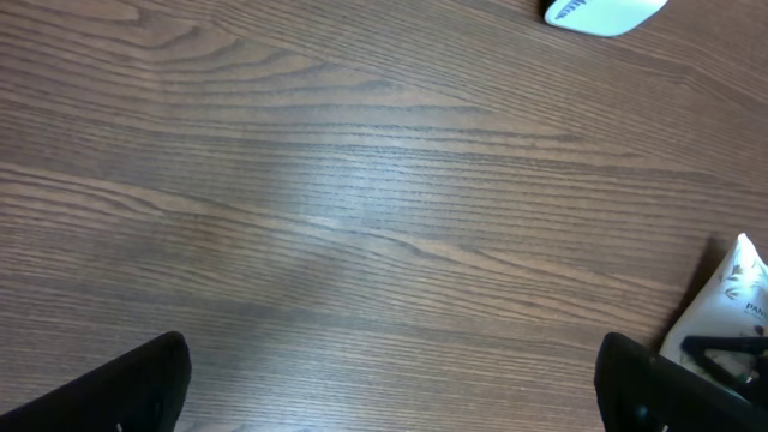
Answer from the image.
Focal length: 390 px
- How far would my fingertips travel in a straight line to get to the white barcode scanner seen at column 606, row 18?
(A) 0.36 m
(B) 0.10 m
(C) 0.19 m
- (A)
